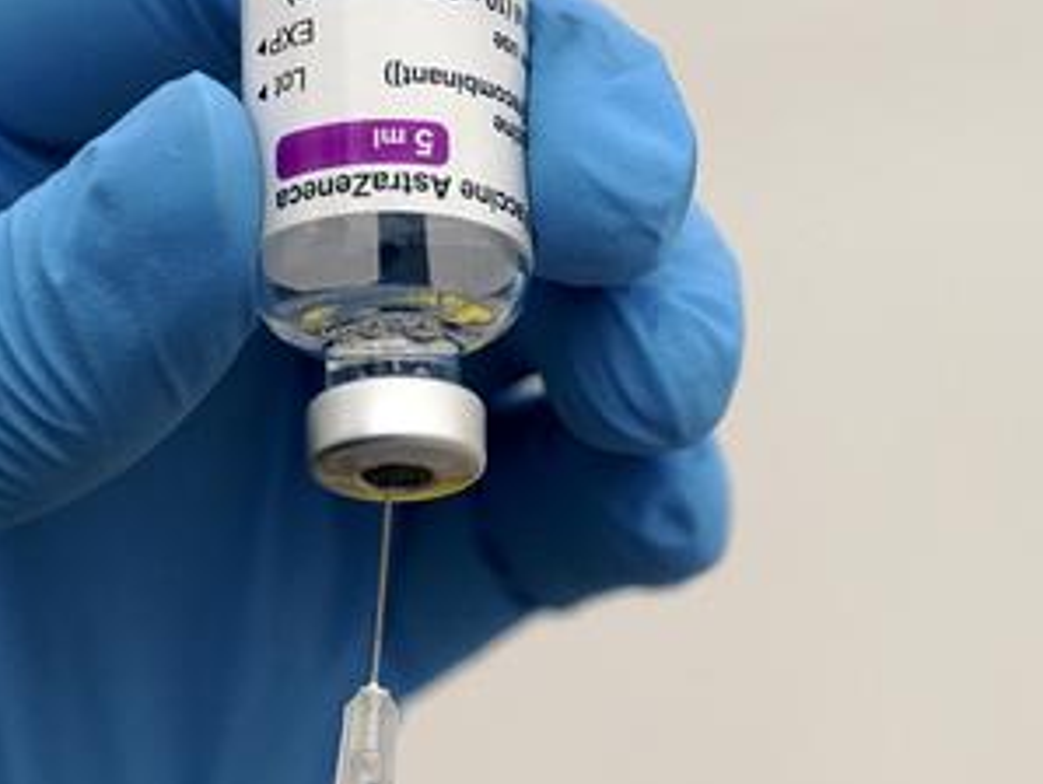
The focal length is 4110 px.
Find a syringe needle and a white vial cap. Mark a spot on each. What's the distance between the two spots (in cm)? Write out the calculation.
Syringe needle: pixel (379, 596), depth ≈ 34.4 cm
White vial cap: pixel (397, 439), depth ≈ 29.9 cm
Offset across the image ≈ 1.2 cm
Depth offset = 34.4 − 29.9 = 4.5 cm
Straight-line distance = √(offset across the image² + depth offset²) = √(1.2² + 4.5²) = 4.7 cm
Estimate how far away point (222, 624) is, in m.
0.376
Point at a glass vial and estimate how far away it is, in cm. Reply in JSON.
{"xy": [390, 190], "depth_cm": 29.2}
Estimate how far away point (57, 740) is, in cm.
37.1
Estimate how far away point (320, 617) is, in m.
0.378
